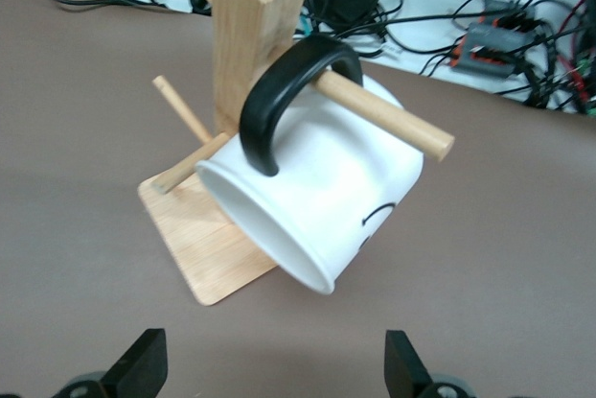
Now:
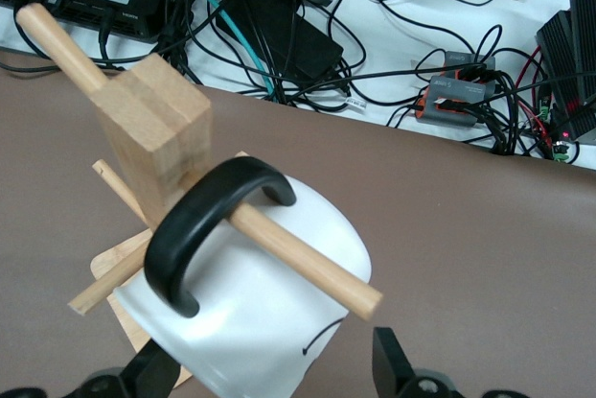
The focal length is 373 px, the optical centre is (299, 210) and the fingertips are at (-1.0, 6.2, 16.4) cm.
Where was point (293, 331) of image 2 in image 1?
[358, 199]
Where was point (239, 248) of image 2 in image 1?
[313, 123]
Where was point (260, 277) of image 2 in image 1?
[332, 147]
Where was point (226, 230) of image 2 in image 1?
[302, 109]
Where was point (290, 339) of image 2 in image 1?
[354, 206]
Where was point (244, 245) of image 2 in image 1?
[319, 120]
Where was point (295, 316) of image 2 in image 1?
[360, 187]
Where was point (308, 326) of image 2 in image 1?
[369, 198]
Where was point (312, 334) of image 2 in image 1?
[372, 206]
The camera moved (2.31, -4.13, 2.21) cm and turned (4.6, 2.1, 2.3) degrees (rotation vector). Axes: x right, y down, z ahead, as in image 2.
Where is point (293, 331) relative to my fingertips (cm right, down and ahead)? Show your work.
Same point in image 1: (358, 199)
Lens distortion: small
With the camera's turn undone = (358, 199) rotated by (-4.6, -2.1, -2.3) degrees = (344, 227)
Disparity in y = 227 - 331 = -104 px
Pixels from centre = 227 - 210 = 17 px
Depth = (focal length * move down - pixels from centre * move ahead) / disparity = (373 * (-4.13) - 17 * 2.21) / (-104) = (-1540.49 - 37.57) / (-104) = -1578.06 / (-104) = 15.2 cm
Right of the camera = (x - centre x) * depth / focal length = (293 - 299) * 15.2 / 373 = -0.2 cm
Down from the camera = (y - centre y) * depth / focal length = (331 - 210) * 15.2 / 373 = 4.9 cm
From the fingertips = (right, down, depth) - fingertips = (-0.2, 4.9, 15.2) - (-1.0, 6.2, 16.4) = (0.8, -1.3, -1.2) cm
Between the fingers? maybe
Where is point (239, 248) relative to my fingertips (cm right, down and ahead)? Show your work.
Same point in image 1: (313, 123)
Lens distortion: small
With the camera's turn undone = (313, 123) rotated by (-4.6, -2.1, -2.3) degrees = (296, 154)
Disparity in y = 154 - 248 = -94 px
Pixels from centre = 154 - 210 = -56 px
Depth = (focal length * move down - pixels from centre * move ahead) / disparity = (373 * (-4.13) - (-56) * 2.21) / (-94) = (-1540.49 - (-123.76)) / (-94) = -1416.73 / (-94) = 15.1 cm
Right of the camera = (x - centre x) * depth / focal length = (239 - 299) * 15.1 / 373 = -2.4 cm
Down from the camera = (y - centre y) * depth / focal length = (248 - 210) * 15.1 / 373 = 1.5 cm
From the fingertips = (right, down, depth) - fingertips = (-2.4, 1.5, 15.1) - (-1.0, 6.2, 16.4) = (-1.4, -4.7, -1.3) cm
Between the fingers? no
